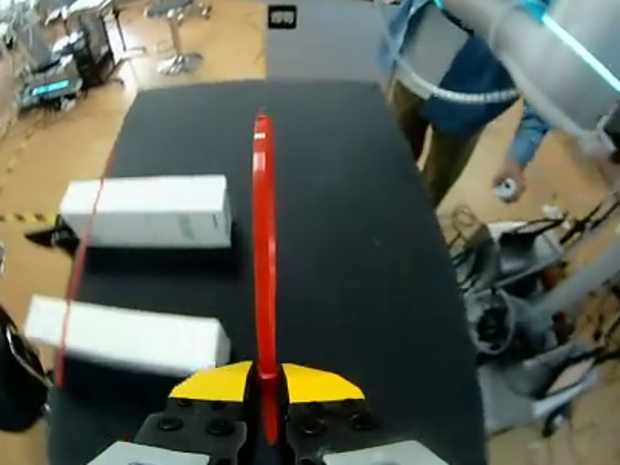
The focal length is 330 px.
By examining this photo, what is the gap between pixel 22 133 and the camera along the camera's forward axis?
1.737 m

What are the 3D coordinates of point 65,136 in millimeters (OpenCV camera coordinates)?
(-1701, -681, 1745)

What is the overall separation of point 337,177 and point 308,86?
338 mm

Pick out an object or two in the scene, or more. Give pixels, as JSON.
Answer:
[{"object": "red tape", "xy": [262, 231]}]

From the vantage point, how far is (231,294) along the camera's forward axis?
486 mm

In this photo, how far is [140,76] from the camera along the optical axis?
2200mm

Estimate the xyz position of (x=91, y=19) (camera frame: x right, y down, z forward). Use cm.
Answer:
(-189.8, -193.7, 196.1)

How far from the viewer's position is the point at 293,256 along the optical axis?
533mm

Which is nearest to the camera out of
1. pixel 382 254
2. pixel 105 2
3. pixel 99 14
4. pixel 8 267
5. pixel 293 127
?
pixel 382 254

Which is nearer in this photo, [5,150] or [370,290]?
[370,290]

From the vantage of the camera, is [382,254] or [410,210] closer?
[382,254]

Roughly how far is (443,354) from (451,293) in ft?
0.366

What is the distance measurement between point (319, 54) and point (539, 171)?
70.74 inches

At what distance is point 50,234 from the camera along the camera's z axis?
69.2 cm

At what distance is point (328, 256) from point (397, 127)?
41.2cm

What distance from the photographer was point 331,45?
5.483 ft

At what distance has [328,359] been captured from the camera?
443 millimetres

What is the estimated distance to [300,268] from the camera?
1.712 ft
